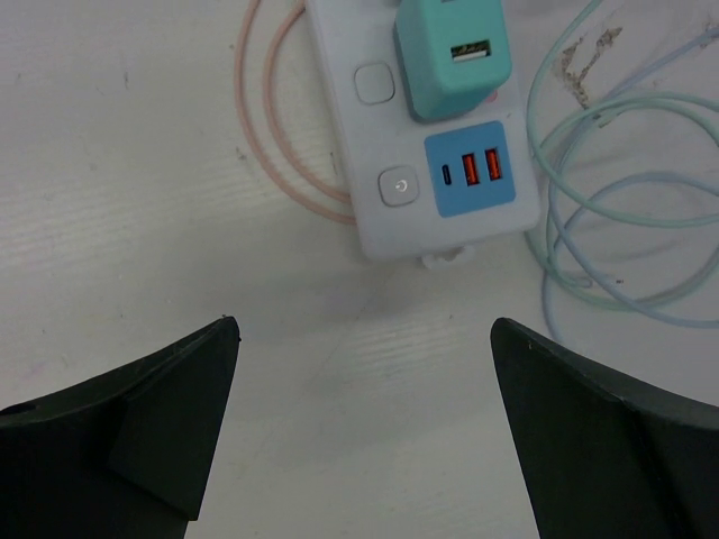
Q: Could you check which is nearer to the camera, the teal plug @ (453, 56) or the blue USB panel @ (470, 168)?
a. the blue USB panel b. the teal plug
A: b. the teal plug
Q: What is the distance between the camera and the white power strip @ (344, 146)?
a. 18.5 cm b. 32.3 cm
A: a. 18.5 cm
Q: Camera-to-point at (132, 188) range?
a. 20.2 cm b. 44.8 cm c. 30.1 cm
A: a. 20.2 cm
Q: Which is nearer in depth, the point at (599, 427) or the point at (371, 262)?
a. the point at (371, 262) b. the point at (599, 427)
A: b. the point at (599, 427)
Q: Tell me the distance from the camera to the point at (467, 447).
a. 24.7 cm b. 13.9 cm c. 7.8 cm
A: a. 24.7 cm
Q: how far away is the blue USB panel @ (470, 168) from the teal plug @ (453, 56)
a. 4.0 cm b. 8.2 cm c. 11.7 cm d. 5.8 cm
A: d. 5.8 cm
